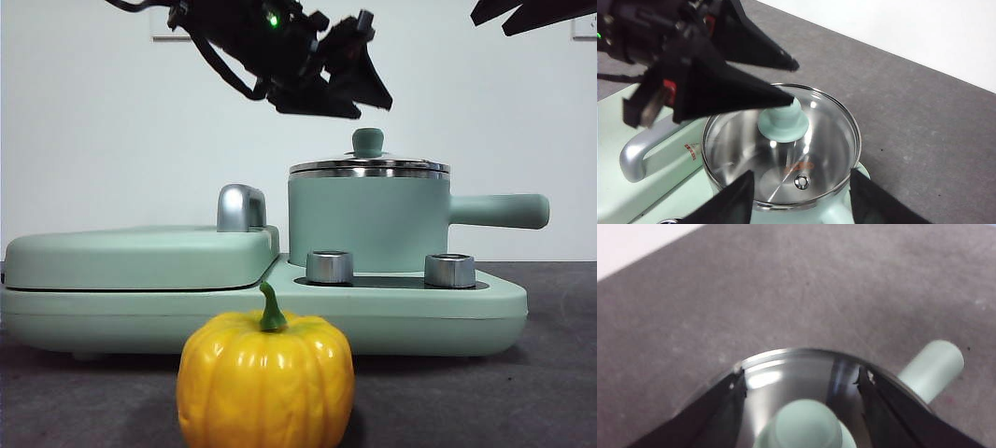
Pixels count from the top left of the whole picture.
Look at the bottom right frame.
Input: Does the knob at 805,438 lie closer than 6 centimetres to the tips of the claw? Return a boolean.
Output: True
